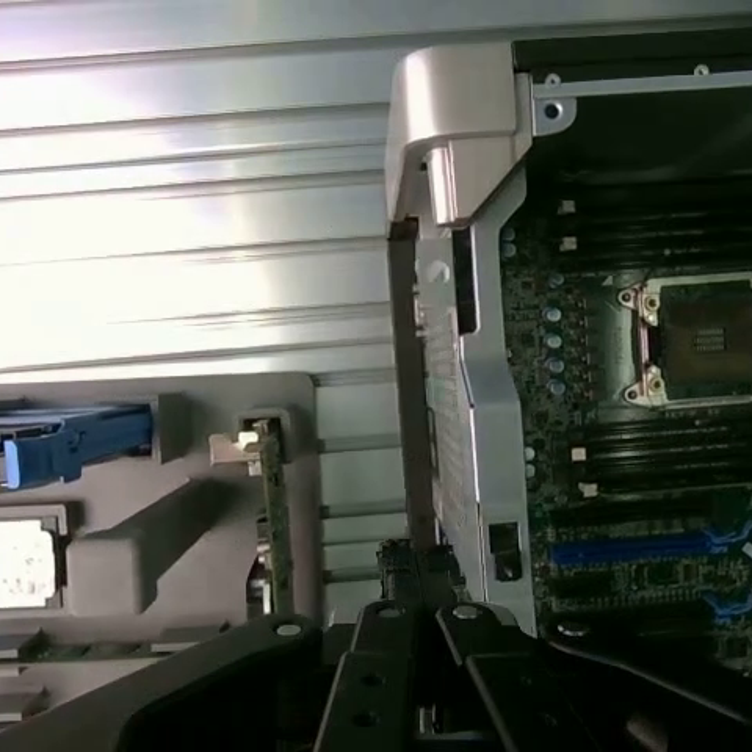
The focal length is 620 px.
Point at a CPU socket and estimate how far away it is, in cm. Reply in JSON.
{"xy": [707, 348], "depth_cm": 35.3}
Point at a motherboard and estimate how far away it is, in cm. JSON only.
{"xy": [693, 321], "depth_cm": 35.3}
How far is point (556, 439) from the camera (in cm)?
35.3
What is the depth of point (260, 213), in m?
0.366
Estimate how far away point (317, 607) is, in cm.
37.2
